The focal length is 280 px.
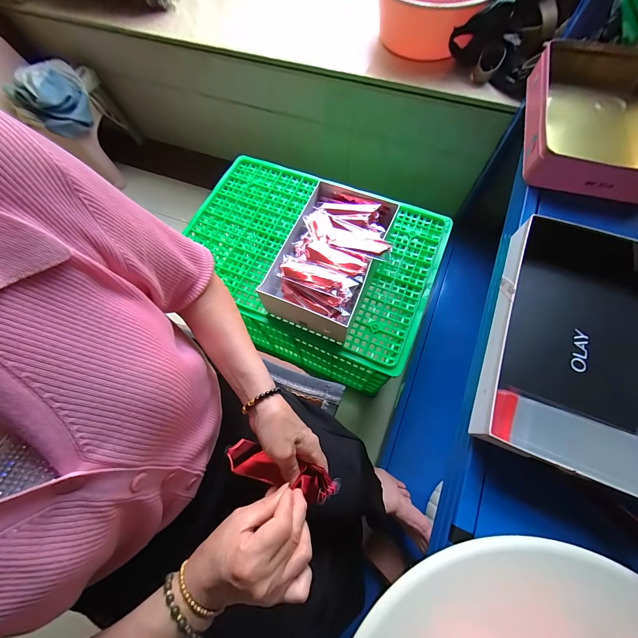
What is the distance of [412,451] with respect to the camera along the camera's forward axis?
824mm

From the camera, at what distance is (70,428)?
178mm

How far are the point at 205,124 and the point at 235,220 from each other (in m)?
0.826

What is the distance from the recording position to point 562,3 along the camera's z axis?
68.7cm

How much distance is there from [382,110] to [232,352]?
0.988m

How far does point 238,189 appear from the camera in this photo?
825 millimetres

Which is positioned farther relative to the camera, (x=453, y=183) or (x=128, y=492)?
(x=453, y=183)

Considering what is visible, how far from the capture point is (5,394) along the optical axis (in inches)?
6.02

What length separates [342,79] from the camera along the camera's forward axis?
86.9cm

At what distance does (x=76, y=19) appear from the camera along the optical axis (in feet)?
3.756

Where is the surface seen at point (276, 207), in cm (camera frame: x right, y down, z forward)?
(-11.8, -31.1, 79.0)

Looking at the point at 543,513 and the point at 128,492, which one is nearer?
the point at 128,492

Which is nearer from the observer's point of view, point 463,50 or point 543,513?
point 543,513

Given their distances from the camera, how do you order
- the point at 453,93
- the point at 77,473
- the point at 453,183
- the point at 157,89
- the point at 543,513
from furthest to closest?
the point at 157,89
the point at 453,183
the point at 453,93
the point at 543,513
the point at 77,473

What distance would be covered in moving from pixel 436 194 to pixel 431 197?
2.6 cm

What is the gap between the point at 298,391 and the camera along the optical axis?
516 millimetres

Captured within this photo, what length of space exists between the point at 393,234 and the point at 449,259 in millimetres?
446

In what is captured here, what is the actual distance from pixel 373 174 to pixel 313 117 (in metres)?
0.321

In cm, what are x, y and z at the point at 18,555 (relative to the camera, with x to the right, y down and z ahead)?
(-17.2, 13.6, 16.2)

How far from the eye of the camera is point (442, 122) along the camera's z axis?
895 millimetres

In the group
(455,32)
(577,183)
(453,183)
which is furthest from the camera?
(453,183)

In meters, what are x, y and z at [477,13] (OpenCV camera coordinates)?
(0.380, -0.736, 0.681)

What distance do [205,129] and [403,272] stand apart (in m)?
1.204
